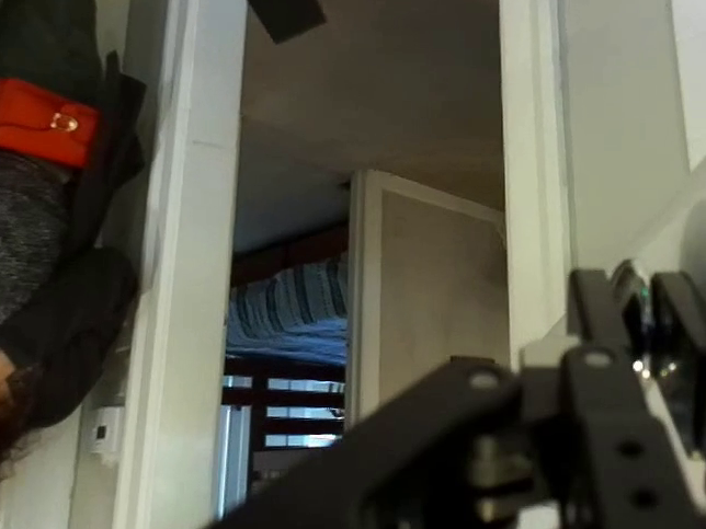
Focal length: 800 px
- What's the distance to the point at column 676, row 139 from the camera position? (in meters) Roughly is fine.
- Approximately 0.80 meters
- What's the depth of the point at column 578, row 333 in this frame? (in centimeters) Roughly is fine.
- Approximately 14 centimeters
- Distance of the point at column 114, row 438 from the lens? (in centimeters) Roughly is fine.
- Approximately 167 centimeters
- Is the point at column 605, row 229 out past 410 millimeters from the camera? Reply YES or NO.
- YES
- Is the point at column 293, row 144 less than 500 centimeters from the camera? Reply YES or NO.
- YES
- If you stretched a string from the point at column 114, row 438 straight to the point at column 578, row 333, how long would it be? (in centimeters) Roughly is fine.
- Approximately 163 centimeters
